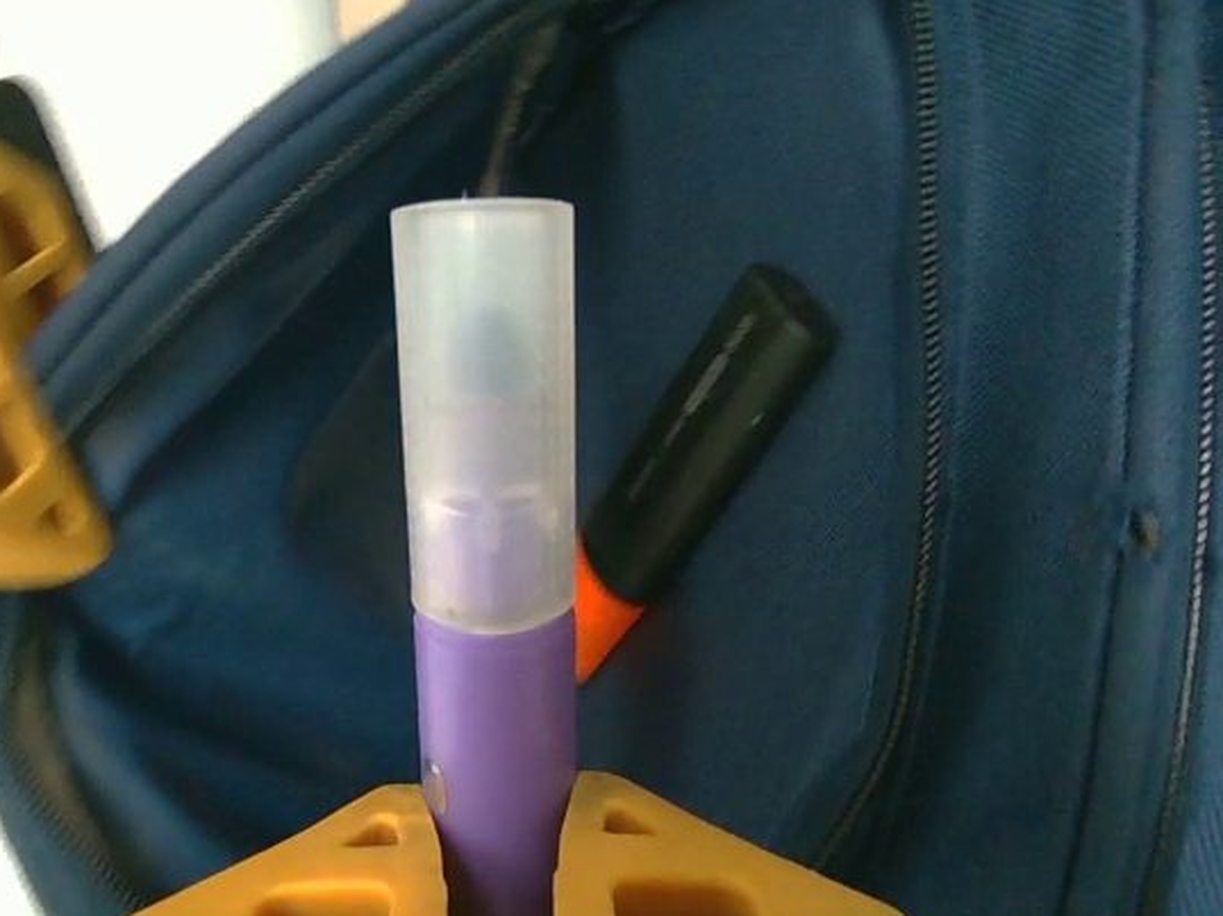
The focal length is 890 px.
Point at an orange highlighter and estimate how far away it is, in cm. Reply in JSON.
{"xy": [721, 410], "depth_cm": 15.8}
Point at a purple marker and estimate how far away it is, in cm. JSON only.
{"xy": [485, 267], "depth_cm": 7.2}
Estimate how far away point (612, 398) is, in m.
0.200
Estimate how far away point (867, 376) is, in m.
0.145
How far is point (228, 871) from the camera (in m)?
0.073
